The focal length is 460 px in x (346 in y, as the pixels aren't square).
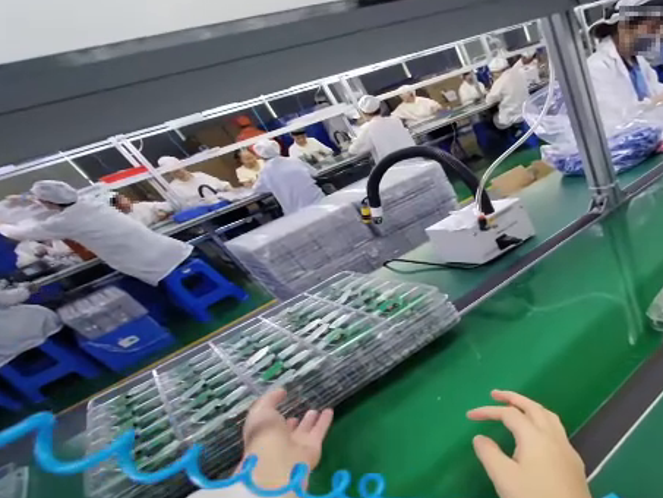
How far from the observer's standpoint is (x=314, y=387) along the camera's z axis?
585 mm

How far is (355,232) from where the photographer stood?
7.191 ft

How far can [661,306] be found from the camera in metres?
0.439

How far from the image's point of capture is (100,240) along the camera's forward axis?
12.918 ft

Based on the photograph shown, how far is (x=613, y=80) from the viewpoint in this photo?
1.726 m

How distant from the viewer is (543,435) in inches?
12.14

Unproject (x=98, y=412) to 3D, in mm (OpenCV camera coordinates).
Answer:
(-343, 336, 770)

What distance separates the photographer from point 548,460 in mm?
289

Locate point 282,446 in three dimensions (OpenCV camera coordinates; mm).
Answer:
(-40, 220, 381)

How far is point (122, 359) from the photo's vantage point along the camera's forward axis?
368.7 cm

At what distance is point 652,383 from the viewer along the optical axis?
377mm
